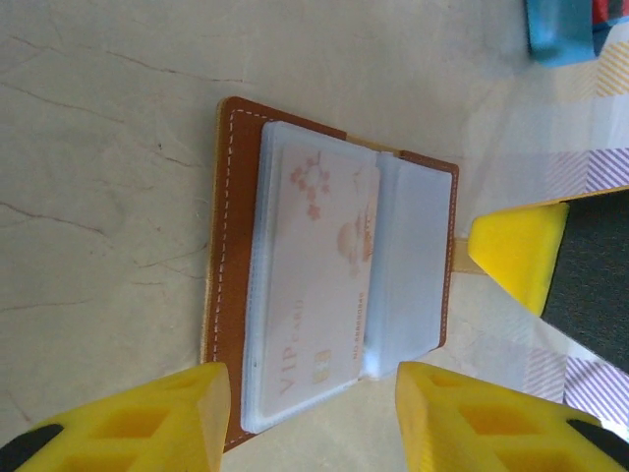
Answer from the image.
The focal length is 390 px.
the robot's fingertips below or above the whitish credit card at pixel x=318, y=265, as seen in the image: below
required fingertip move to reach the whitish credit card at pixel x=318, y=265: right: 0 inches, up: 0 inches, forward: 2 inches
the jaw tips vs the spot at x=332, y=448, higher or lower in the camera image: higher
